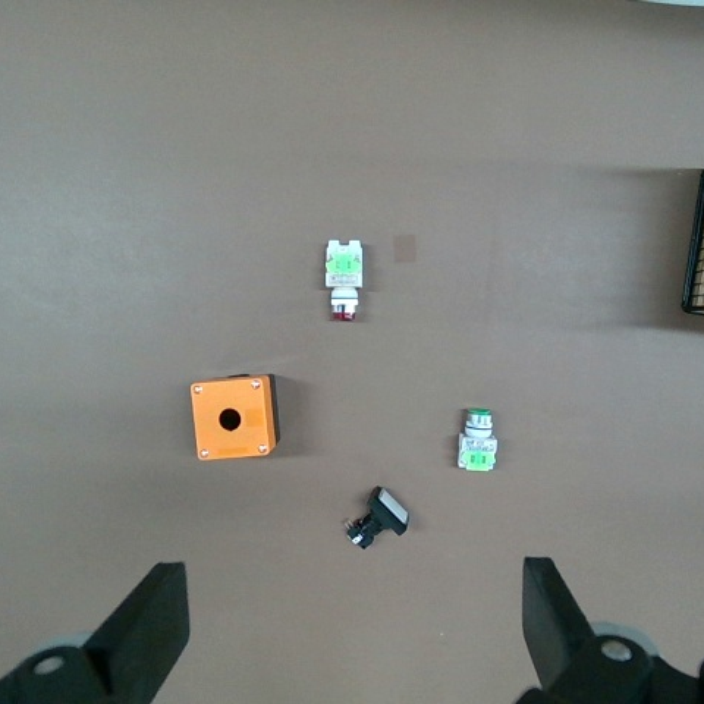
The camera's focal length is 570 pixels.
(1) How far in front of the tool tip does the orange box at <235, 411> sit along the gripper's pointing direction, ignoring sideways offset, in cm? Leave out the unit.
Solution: 39.9
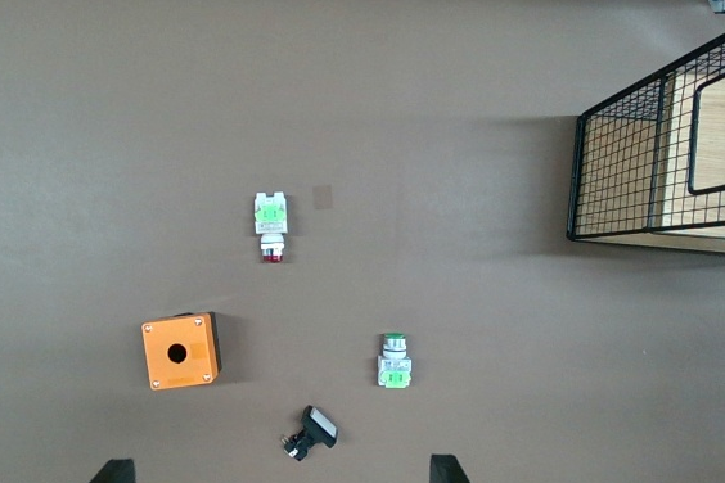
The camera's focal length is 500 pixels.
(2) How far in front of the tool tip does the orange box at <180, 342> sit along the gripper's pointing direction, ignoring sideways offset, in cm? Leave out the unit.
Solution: 39.4
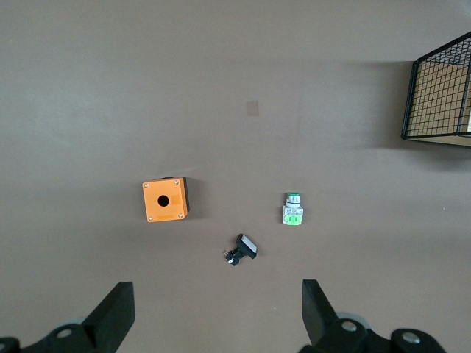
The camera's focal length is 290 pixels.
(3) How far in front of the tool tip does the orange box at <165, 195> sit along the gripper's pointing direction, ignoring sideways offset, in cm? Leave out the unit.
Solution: 37.3
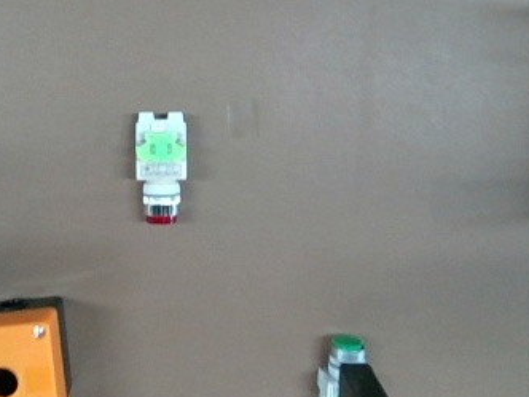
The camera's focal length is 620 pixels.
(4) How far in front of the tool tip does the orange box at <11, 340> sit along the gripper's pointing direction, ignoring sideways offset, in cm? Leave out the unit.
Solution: 24.4
